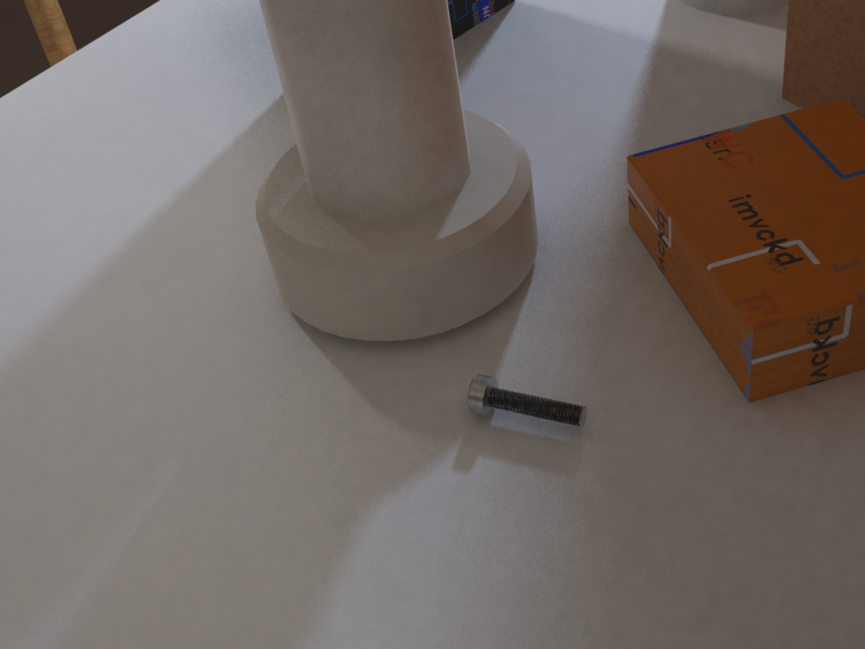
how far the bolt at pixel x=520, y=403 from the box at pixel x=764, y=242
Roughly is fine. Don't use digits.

Three inches.

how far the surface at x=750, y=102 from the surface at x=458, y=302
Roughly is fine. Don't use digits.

Six inches.

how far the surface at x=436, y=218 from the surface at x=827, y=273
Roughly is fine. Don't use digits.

Four inches.

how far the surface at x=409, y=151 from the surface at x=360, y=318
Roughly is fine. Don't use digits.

Two inches.

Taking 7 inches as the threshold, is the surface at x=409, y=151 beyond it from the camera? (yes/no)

Yes.

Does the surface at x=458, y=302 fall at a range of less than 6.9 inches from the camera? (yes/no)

No.

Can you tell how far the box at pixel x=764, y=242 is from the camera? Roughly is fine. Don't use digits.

Thirteen inches.

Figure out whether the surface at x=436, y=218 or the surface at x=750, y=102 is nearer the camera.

The surface at x=436, y=218.

